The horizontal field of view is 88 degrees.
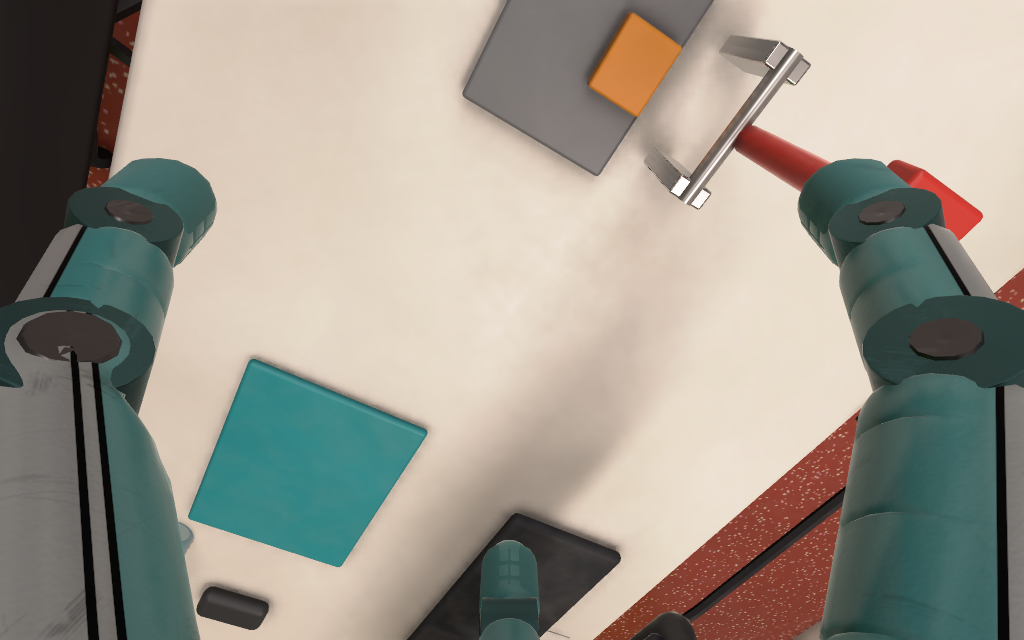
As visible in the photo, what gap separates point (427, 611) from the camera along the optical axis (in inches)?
33.47

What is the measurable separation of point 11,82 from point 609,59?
22.26 inches

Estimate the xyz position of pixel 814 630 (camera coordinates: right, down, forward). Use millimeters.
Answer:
(1245, 1278, 2197)

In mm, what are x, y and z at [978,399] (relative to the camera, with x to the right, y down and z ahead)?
(53, 9, 60)

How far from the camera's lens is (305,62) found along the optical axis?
17.68 inches

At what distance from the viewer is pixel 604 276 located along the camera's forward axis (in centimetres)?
55.2

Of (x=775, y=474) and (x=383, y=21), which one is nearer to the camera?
(x=383, y=21)

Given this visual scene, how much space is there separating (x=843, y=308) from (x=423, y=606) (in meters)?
0.731

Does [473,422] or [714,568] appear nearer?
[473,422]

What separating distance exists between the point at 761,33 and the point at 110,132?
136.3 cm

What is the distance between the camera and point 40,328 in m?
0.066

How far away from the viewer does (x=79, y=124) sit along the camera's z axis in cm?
63.5

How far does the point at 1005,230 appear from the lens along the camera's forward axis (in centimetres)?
52.8

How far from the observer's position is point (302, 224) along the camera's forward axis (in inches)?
20.53

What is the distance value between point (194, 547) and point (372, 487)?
30.8 cm

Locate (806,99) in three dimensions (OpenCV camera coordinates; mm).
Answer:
(257, -192, 466)

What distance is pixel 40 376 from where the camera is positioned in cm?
6.2

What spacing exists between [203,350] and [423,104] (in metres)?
0.371

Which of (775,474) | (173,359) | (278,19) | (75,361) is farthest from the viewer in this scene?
(775,474)

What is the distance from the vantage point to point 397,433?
64.3cm

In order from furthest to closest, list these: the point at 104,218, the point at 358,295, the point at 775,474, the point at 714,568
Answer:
the point at 714,568
the point at 775,474
the point at 358,295
the point at 104,218

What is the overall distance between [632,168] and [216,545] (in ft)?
2.489

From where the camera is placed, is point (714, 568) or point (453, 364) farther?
point (714, 568)
